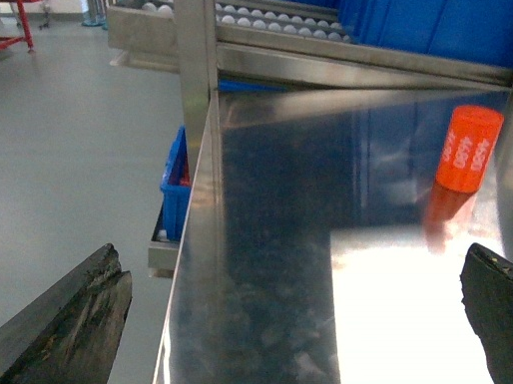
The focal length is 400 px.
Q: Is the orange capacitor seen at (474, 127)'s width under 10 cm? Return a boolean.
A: True
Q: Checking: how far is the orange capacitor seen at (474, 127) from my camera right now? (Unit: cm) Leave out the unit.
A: 39.7
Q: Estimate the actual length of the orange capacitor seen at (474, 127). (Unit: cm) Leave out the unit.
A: 9.2
